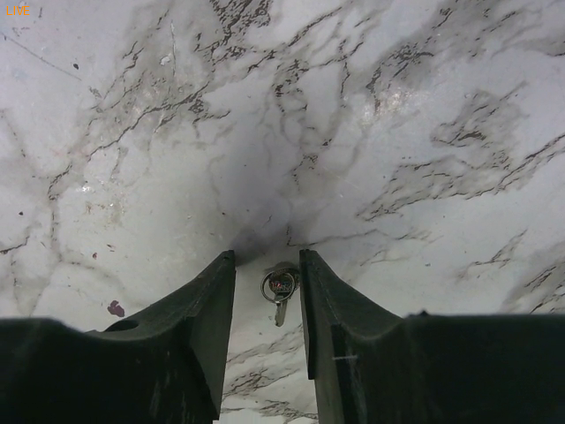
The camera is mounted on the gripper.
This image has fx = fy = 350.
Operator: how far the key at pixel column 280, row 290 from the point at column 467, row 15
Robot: Looks like 128 mm.
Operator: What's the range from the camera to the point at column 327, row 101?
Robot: Approximately 125 mm.
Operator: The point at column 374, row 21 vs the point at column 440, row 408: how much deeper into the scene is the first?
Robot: Around 84 mm deeper.
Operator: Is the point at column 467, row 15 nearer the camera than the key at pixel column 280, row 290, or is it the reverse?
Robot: The closer one is the point at column 467, row 15.
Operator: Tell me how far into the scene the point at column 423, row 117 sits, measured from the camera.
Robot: It's about 128 mm away.
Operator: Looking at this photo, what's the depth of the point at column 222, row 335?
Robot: Looks like 111 mm.
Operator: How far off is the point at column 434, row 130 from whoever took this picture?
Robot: Roughly 130 mm.
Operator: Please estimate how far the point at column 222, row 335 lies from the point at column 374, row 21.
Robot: My estimate is 114 mm.
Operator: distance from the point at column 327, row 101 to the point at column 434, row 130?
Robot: About 42 mm.
